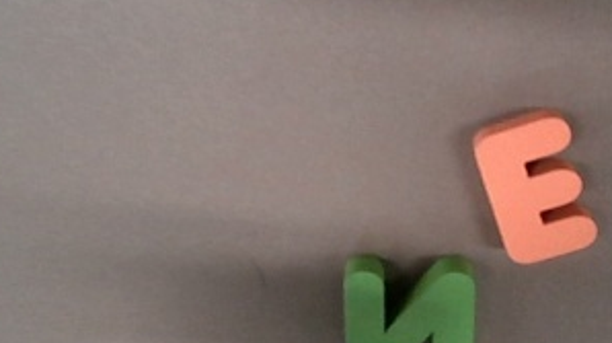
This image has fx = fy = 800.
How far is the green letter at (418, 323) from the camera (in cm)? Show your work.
Physical size ≈ 2.9 cm
Edges: (345, 322), (472, 324)
Size in the image = √((472 − 345)² + (324 − 322)²) = 127 px
Depth = focal length × physical size / size in the image = 800 × 2.9 / 127 = 18.3 cm
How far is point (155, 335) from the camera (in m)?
0.196
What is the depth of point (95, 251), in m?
0.189
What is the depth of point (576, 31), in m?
0.170
